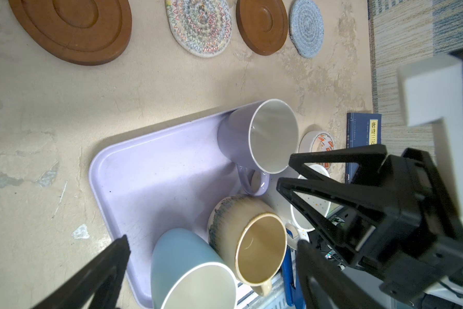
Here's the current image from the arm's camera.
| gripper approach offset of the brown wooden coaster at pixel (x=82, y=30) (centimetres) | 17 |
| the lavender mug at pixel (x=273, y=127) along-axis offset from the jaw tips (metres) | 0.19 |
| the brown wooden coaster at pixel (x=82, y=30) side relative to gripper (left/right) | left |
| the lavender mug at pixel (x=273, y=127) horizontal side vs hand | right |
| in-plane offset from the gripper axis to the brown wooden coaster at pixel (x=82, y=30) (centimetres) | left: 14 and up: 11 |
